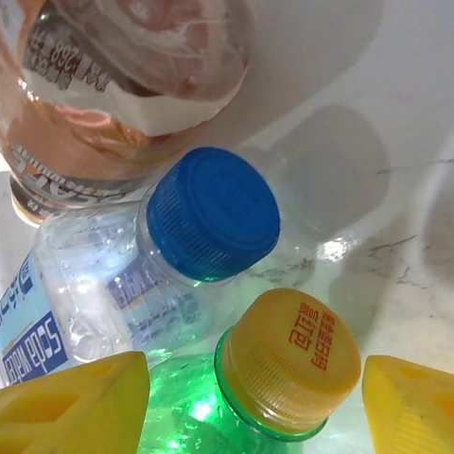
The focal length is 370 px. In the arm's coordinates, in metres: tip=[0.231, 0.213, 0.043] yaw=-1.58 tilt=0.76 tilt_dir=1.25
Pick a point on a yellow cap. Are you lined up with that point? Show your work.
Yellow cap: at (288, 359)
Where the gripper would land if lowered vertically: (256, 373)
Offset right in the image ≈ 0.011 m
Offset up in the image ≈ 0.010 m
Image right, in the arm's axes = (cos(yaw), sin(yaw)) = (cos(-1.58), sin(-1.58)) = (-0.009, -1.000)
Image up, in the arm's axes = (-sin(yaw), cos(yaw)) = (1.000, -0.009)
Move = offset right · image right + offset up · image up = 0.011 · (-0.009, -1.000) + 0.010 · (1.000, -0.009) = (0.010, -0.011) m
Target = tip + move = (0.231, 0.213) + (0.010, -0.011) = (0.241, 0.202) m
Length of the move = √(0.010² + (-0.011)²) = 0.015 m
Lined up (within 0.02 m)? 0.015 < 0.02, so yes
